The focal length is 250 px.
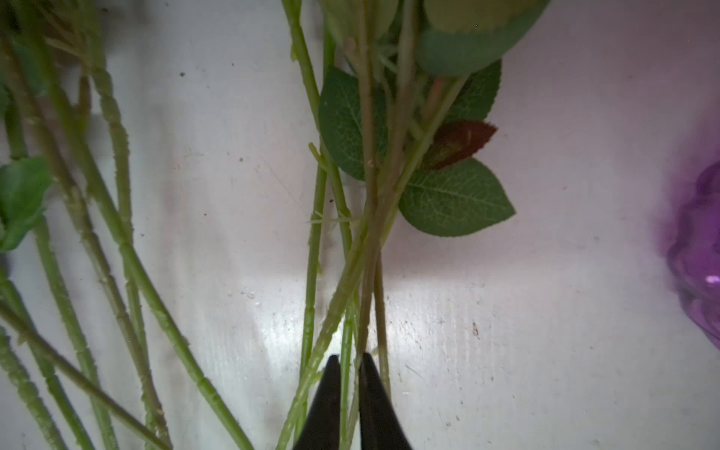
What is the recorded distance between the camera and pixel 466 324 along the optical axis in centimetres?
12.8

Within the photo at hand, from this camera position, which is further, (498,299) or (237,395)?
(237,395)

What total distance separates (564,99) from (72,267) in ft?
0.847

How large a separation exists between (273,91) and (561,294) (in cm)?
16.3

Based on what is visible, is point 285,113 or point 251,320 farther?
point 251,320

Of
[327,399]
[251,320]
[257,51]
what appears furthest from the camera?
[251,320]

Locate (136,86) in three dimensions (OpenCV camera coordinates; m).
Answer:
(-0.100, -0.062, 0.120)

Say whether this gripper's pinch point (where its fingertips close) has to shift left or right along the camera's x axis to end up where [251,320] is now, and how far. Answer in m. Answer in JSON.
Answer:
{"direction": "left", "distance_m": 0.051}

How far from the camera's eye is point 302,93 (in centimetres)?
11.4

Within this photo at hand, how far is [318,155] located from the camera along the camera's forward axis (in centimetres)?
11.5

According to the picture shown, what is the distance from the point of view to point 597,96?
0.104 meters

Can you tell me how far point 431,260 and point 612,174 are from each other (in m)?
0.084

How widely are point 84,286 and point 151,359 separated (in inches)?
2.12

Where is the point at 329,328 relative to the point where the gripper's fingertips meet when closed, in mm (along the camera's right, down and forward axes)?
(-7, -5, 23)

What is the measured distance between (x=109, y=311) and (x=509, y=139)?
8.93 inches

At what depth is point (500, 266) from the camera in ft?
0.397

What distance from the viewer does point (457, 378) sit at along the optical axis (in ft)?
0.439

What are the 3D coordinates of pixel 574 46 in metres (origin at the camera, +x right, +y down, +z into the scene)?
(0.093, -0.068, 0.102)

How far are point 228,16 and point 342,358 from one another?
16.5 centimetres

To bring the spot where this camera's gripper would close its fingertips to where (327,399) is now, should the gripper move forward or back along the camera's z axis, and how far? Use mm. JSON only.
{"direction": "back", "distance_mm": 24}

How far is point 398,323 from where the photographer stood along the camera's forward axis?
13.2 centimetres

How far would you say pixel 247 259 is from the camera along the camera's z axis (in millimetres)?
132

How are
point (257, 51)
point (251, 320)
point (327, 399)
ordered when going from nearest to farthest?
point (327, 399)
point (257, 51)
point (251, 320)

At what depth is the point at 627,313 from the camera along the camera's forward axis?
0.118 m

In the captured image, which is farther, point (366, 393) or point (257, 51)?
point (257, 51)

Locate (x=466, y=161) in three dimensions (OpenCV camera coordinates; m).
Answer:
(0.045, -0.022, 0.093)

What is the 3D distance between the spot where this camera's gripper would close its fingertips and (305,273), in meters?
0.049
